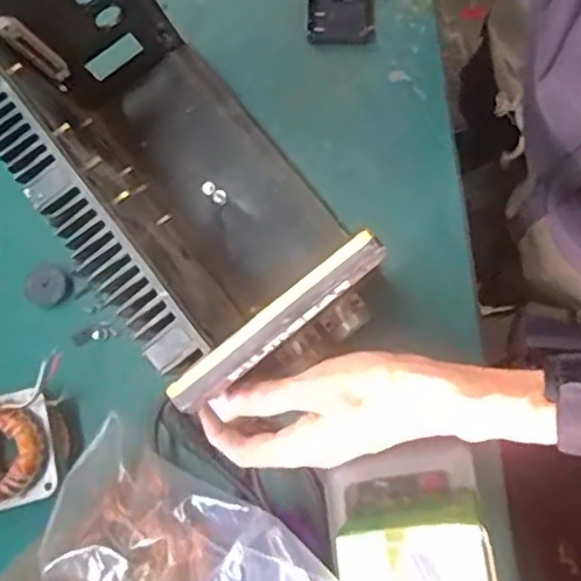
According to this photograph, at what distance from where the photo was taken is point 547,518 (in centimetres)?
100.7

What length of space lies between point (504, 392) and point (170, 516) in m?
0.31

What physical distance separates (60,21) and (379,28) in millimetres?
300

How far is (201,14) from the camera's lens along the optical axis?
2.304 feet

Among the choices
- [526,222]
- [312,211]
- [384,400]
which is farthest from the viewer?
[312,211]

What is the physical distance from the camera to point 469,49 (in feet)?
4.64

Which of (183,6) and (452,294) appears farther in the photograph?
(183,6)

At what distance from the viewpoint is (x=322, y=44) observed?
2.185ft

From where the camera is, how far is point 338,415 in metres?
0.42

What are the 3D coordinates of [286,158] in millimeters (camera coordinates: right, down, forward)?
(-3, -133, 665)

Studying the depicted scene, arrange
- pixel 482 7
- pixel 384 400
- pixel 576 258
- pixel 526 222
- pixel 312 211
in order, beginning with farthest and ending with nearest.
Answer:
pixel 482 7
pixel 312 211
pixel 526 222
pixel 576 258
pixel 384 400

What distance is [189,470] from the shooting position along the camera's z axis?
25.44 inches

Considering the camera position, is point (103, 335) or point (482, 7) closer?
point (103, 335)

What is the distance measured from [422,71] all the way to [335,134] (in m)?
0.11

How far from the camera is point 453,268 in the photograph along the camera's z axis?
2.070 ft

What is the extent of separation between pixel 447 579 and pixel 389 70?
0.46 meters

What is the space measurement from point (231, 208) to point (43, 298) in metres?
0.19

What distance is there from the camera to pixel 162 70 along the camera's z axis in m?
0.69

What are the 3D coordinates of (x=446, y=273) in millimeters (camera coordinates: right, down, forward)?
(150, -16, 631)

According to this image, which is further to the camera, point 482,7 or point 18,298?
point 482,7

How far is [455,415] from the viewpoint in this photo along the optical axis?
0.41m

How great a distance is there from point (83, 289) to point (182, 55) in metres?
0.25

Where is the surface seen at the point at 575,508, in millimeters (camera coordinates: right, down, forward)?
(432, 328, 1001)
